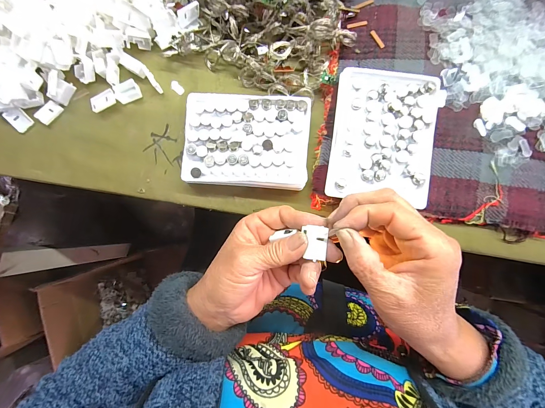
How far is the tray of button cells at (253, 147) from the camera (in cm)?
28.0
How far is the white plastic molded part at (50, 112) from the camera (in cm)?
30.0
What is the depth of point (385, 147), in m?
0.25
